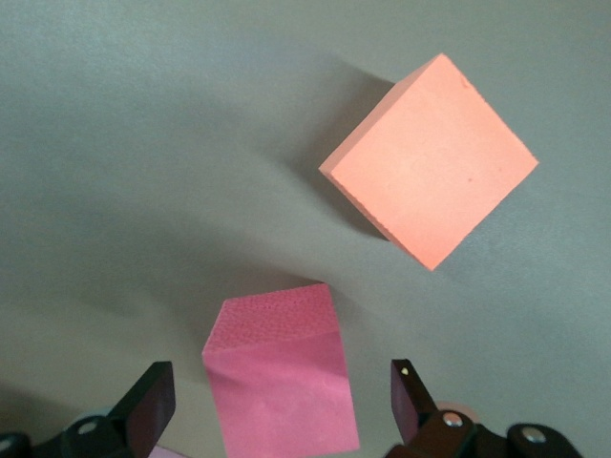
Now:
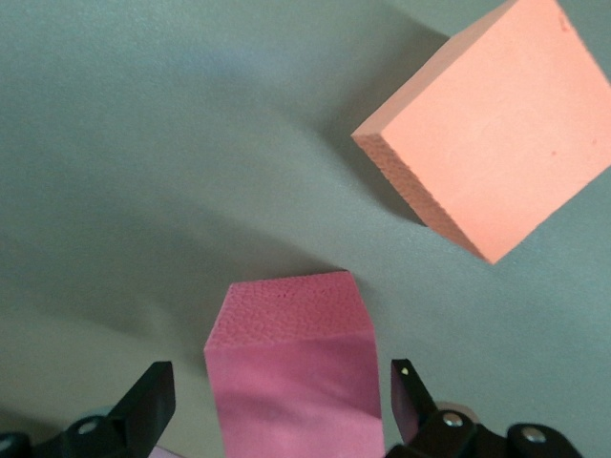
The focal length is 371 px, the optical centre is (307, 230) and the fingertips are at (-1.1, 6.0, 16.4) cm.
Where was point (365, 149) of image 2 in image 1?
[330, 180]
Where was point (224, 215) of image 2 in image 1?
[216, 240]
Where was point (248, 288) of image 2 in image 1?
[239, 303]
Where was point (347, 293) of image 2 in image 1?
[321, 302]
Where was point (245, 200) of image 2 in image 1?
[233, 227]
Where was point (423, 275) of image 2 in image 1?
[391, 282]
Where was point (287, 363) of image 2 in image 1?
[270, 361]
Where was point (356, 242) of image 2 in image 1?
[330, 258]
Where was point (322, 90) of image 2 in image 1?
[291, 132]
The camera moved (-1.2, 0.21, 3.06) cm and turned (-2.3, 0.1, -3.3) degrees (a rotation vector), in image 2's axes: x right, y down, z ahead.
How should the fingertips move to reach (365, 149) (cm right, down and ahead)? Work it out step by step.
Same point in image 1: (330, 180)
Lens distortion: small
With the camera's turn undone = (330, 180) rotated by (2.3, -0.1, 3.3) degrees = (333, 166)
Disparity in x = 333 − 365 = -32 px
Pixels from centre = 333 − 307 = 26 px
Depth = (focal length × move right − pixels from centre × move ahead) ÷ disparity = (371 × (-1.2) − 26 × 3.06) ÷ (-32) = (-445.2 − 79.56) ÷ (-32) = -524.76 ÷ (-32) = 16.4 cm
Right of the camera = (x − centre x) × depth ÷ focal length = (365 − 307) × 16.4 ÷ 371 = 2.6 cm
Down from the camera = (y − centre y) × depth ÷ focal length = (149 − 230) × 16.4 ÷ 371 = -3.6 cm
Offset = (right, down, depth) − fingertips = (2.6, -3.6, 16.4) − (-1.1, 6.0, 16.4) = (3.7, -9.6, 0.0) cm
Between the fingers? no
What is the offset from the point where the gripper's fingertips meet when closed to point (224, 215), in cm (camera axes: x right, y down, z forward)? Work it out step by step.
Same point in image 1: (216, 240)
Lens distortion: small
With the camera's turn undone = (216, 240) rotated by (2.3, -0.1, 3.3) degrees = (215, 220)
Disparity in x = 215 − 224 = -9 px, too small to triangulate
Depth ≈ 17.7 cm
Right of the camera = (x − centre x) × depth ÷ focal length = (224 − 307) × 17.7 ÷ 371 = -4.0 cm
Down from the camera = (y − centre y) × depth ÷ focal length = (215 − 230) × 17.7 ÷ 371 = -0.7 cm
Offset = (right, down, depth) − fingertips = (-4.0, -0.7, 17.7) − (-1.1, 6.0, 16.4) = (-2.9, -6.7, 1.3) cm
Between the fingers? no
